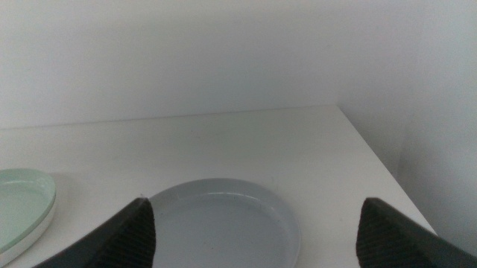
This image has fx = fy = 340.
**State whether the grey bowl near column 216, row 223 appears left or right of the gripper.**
Left

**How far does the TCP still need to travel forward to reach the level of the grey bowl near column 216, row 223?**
~0.213 m

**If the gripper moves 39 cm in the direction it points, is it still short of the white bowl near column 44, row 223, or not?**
No

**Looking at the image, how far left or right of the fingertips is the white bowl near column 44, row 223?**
0.225 m left

